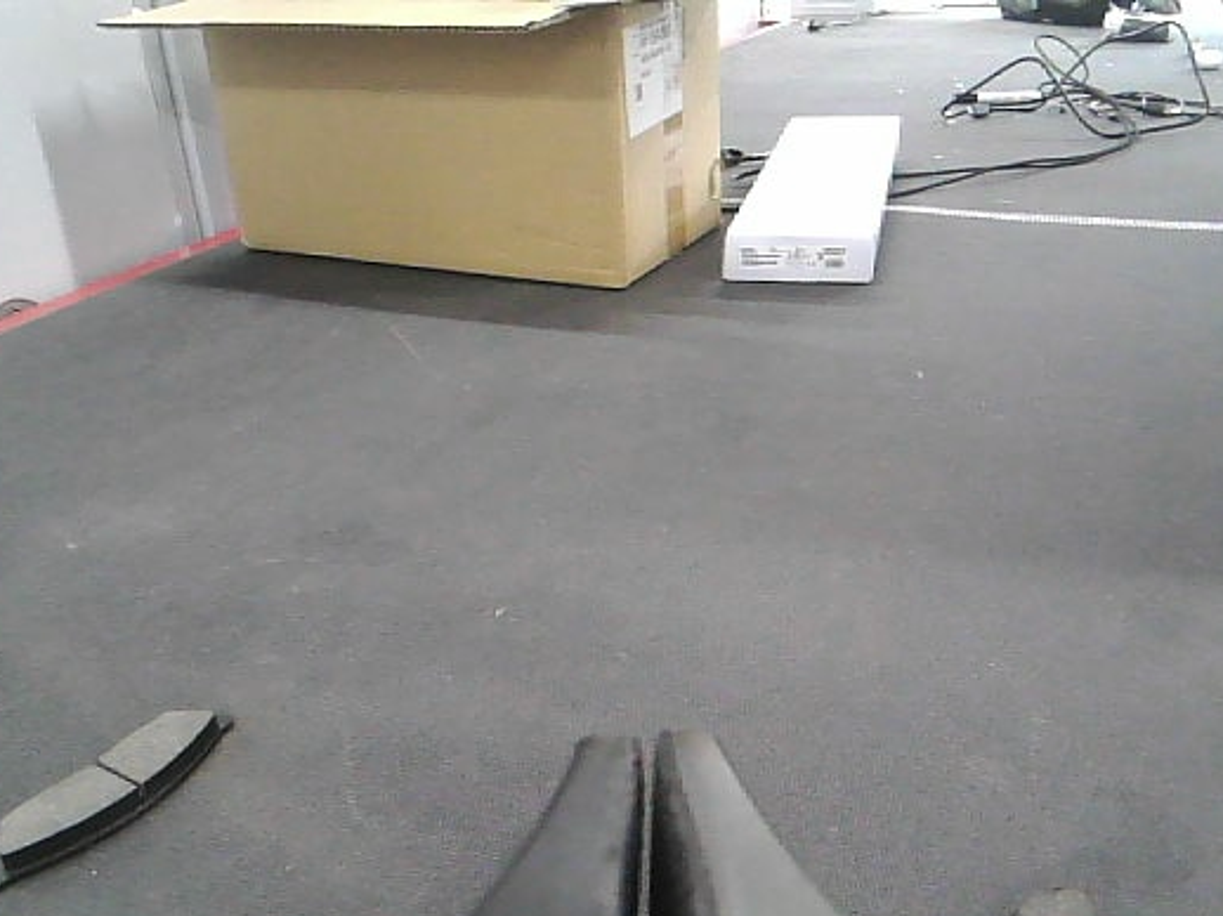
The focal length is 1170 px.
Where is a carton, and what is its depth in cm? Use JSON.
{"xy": [532, 140], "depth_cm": 103.9}
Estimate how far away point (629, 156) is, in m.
1.025
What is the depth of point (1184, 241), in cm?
113.5
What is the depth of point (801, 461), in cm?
75.2
